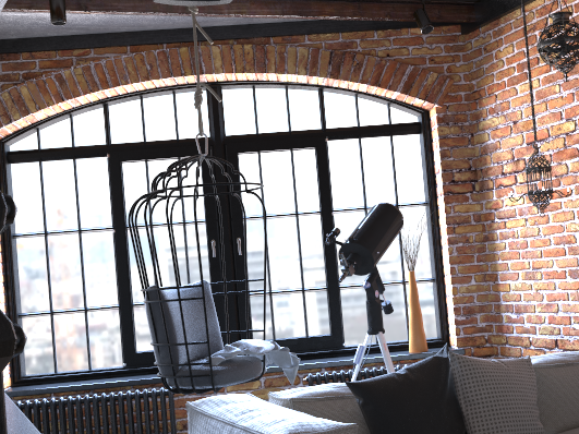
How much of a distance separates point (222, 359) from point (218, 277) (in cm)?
184

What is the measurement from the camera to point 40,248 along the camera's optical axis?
4286cm

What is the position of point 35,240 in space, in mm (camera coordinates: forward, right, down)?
(42817, -11123, 1035)

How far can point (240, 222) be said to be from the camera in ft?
21.3

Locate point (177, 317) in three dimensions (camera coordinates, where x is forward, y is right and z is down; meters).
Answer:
(4.75, -0.55, 0.49)

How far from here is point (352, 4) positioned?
5.87 m

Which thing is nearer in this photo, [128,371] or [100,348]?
[128,371]

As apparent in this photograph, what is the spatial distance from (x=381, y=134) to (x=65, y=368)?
38294 millimetres

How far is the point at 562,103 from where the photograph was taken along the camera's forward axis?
5.45 m

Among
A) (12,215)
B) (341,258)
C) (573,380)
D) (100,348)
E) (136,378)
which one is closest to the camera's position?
(12,215)

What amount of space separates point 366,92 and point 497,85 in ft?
3.03

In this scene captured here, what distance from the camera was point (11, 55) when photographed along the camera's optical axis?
623 cm

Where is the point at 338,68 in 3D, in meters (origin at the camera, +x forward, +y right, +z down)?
(6.31, 0.32, -0.97)

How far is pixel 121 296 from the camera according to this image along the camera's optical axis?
6431 millimetres

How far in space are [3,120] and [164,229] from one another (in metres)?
37.9

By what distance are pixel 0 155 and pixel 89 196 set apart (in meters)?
37.7

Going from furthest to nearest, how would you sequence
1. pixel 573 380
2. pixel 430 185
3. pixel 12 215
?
1. pixel 430 185
2. pixel 573 380
3. pixel 12 215

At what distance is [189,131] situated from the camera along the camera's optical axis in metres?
44.3

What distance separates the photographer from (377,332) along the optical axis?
5408 millimetres

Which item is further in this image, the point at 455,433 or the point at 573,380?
the point at 573,380

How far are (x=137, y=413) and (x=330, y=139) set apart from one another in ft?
7.27

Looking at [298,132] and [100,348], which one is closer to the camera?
[298,132]

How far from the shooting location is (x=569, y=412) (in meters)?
3.90
